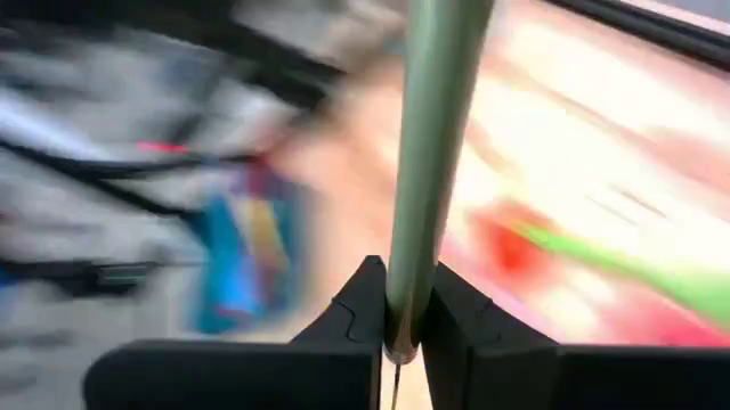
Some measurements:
In this image, the depth of the surface at (118, 232) is roughly 80.9 cm.
Between the surface at (10, 193) and the surface at (189, 113), the one more in the foreground is the surface at (10, 193).
In camera coordinates, the surface at (364, 52) has a depth of 73.1 cm.
The surface at (341, 107) has a depth from the camera of 71.4 cm.
Looking through the camera, the surface at (107, 177) is about 63.1 cm away.
The distance between the lens and the surface at (667, 156) is 35.9 cm.
